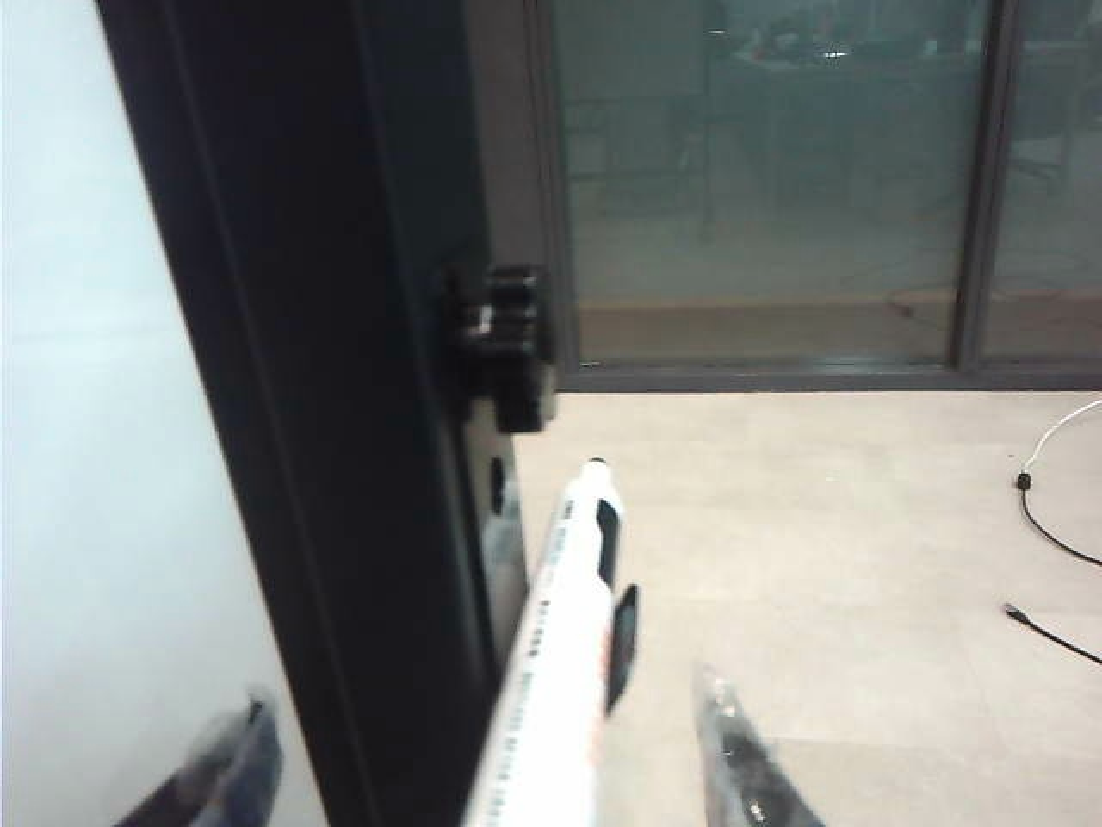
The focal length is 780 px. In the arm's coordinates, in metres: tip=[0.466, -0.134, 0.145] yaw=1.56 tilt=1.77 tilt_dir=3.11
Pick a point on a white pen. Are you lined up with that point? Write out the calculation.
White pen: pixel (562, 657)
Going straight down, the gripper lands at: (489, 737)
Error right in the picture ≈ 0.009 m
Error up in the picture ≈ 0.014 m
Picture right, in the arm's axes = (cos(yaw), sin(yaw)) = (cos(1.56), sin(1.56)) = (0.011, 1.000)
Picture up, in the arm's axes = (-sin(yaw), cos(yaw)) = (-1.000, 0.011)
Move = error right × picture right + error up × picture up = 0.009 × (0.011, 1.000) + 0.014 × (-1.000, 0.011) = (-0.014, 0.009) m
Target = tip + move = (0.466, -0.134) + (-0.014, 0.009) = (0.452, -0.125) m
Distance to move = √((-0.014)² + 0.009²) = 0.017 m
Lined up (within 0.02 m)? 0.017 < 0.02, so yes
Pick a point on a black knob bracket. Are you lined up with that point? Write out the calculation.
Black knob bracket: pixel (508, 345)
Going straight down, the gripper lands at: (489, 737)
Error right in the picture ≈ 0.005 m
Error up in the picture ≈ 0.015 m
Picture right, in the arm's axes = (cos(yaw), sin(yaw)) = (cos(1.56), sin(1.56)) = (0.011, 1.000)
Picture up, in the arm's axes = (-sin(yaw), cos(yaw)) = (-1.000, 0.011)
Move = error right × picture right + error up × picture up = 0.005 × (0.011, 1.000) + 0.015 × (-1.000, 0.011) = (-0.015, 0.005) m
Target = tip + move = (0.466, -0.134) + (-0.015, 0.005) = (0.451, -0.129) m
Distance to move = √((-0.015)² + 0.005²) = 0.016 m
Lined up (within 0.02 m)? 0.016 < 0.02, so yes
